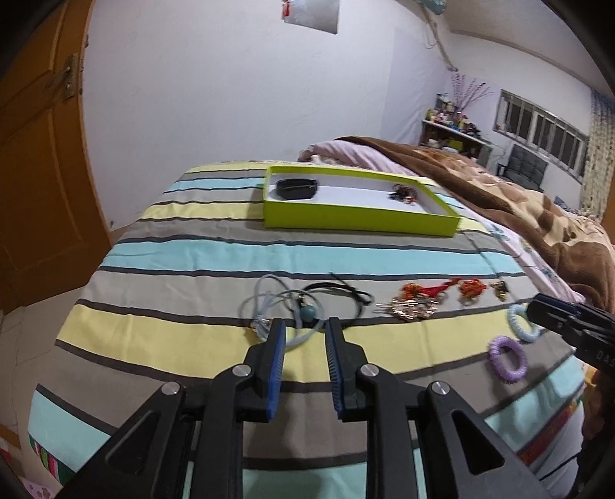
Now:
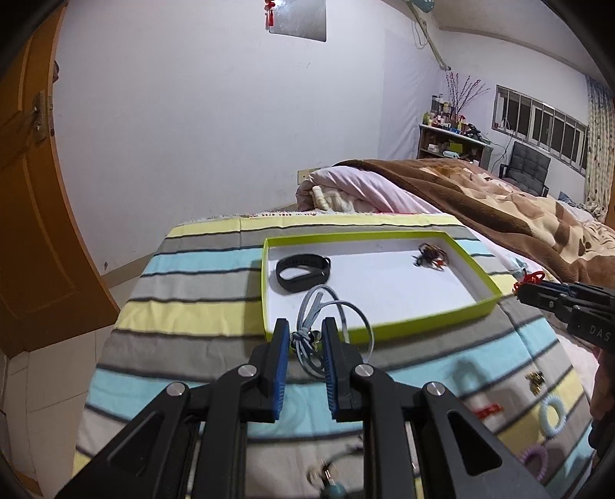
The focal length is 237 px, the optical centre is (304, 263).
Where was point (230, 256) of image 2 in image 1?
[239, 181]
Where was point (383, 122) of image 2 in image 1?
[385, 114]
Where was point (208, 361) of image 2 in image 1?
[216, 230]
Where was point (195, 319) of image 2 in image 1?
[209, 210]
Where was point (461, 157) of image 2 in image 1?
[460, 153]
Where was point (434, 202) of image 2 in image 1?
[418, 174]
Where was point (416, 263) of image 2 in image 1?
[390, 197]
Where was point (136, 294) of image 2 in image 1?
[159, 200]
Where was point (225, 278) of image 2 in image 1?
[234, 192]
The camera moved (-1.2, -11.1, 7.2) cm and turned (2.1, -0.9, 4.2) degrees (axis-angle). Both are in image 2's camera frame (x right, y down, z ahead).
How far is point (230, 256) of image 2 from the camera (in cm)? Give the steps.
In image 1: (239, 181)
Lens distortion: too large to triangulate
Depth by eye: about 32.0 cm
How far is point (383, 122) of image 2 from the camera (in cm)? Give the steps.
In image 1: (385, 114)
Lens distortion: too large to triangulate
Depth by eye: about 158.8 cm
